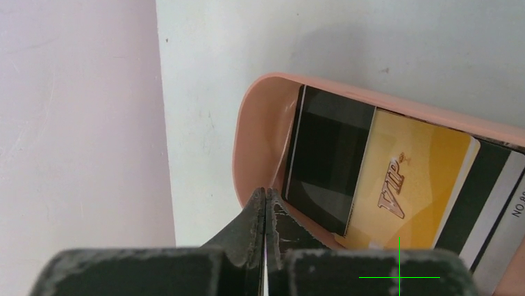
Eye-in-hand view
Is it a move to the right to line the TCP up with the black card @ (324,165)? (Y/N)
Y
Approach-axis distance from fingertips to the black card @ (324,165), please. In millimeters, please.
about 32 millimetres
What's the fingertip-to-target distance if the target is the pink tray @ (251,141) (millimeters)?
about 59 millimetres
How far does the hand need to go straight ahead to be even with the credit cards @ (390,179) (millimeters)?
about 9 millimetres
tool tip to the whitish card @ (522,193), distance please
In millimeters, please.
about 107 millimetres
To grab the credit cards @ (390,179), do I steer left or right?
right
